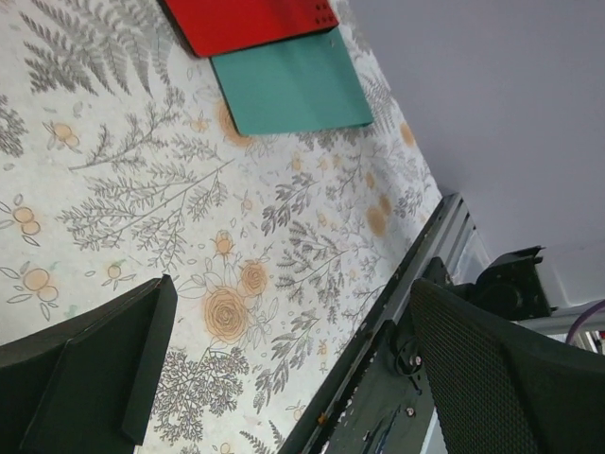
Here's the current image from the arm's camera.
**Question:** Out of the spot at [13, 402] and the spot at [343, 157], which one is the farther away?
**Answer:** spot at [343, 157]

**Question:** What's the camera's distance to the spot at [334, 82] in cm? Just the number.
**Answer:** 50.1

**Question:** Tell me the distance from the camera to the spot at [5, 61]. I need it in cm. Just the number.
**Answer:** 23.7

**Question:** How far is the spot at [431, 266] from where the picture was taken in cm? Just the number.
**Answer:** 56.3

